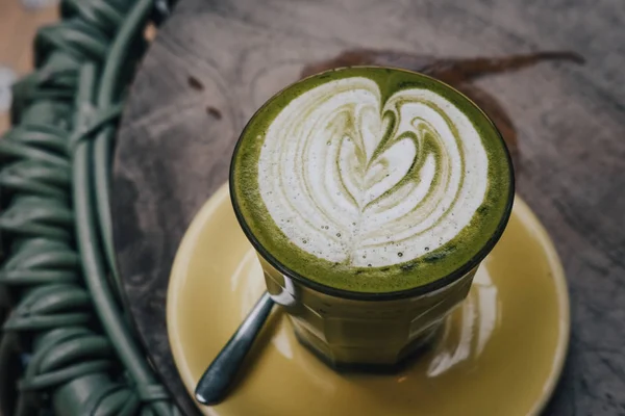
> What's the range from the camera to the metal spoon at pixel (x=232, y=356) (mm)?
About 364 mm
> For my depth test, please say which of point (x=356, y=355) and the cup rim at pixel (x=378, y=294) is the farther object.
Point (x=356, y=355)
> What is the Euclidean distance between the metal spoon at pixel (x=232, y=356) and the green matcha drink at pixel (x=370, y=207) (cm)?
About 8.0 cm
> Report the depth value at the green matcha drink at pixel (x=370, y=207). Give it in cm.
About 32.4 cm
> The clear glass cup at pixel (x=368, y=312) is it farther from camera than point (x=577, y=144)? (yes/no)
No
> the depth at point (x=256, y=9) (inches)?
About 18.4 in
